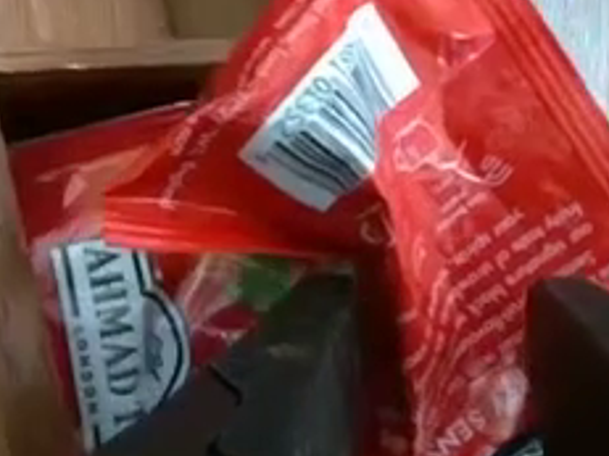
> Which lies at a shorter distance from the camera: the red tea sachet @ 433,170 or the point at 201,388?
the point at 201,388
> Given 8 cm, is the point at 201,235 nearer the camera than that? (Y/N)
N
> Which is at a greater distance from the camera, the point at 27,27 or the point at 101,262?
the point at 27,27
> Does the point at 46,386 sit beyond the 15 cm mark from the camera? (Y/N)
N
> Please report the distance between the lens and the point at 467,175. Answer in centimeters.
10.5 cm
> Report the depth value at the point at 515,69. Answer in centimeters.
10.7 cm
